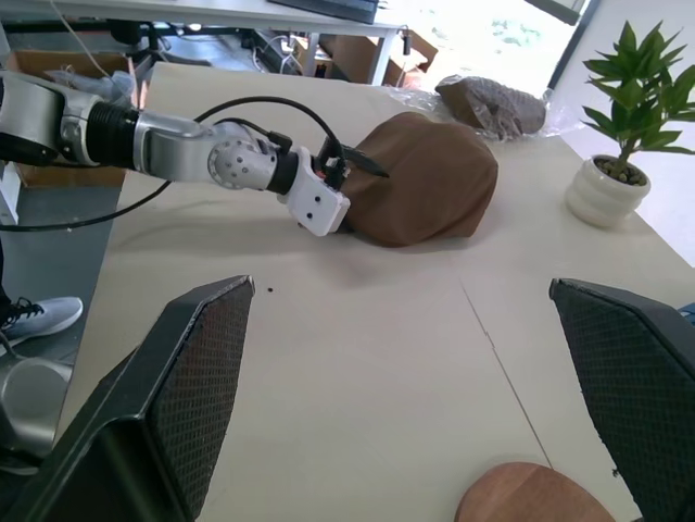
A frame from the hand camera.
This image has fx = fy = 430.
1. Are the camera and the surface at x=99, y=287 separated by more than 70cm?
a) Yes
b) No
b)
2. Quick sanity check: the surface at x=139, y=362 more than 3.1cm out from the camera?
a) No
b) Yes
b)
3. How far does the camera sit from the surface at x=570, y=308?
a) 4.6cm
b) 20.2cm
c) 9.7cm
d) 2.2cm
c)
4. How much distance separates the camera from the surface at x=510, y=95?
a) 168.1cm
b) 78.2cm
b)
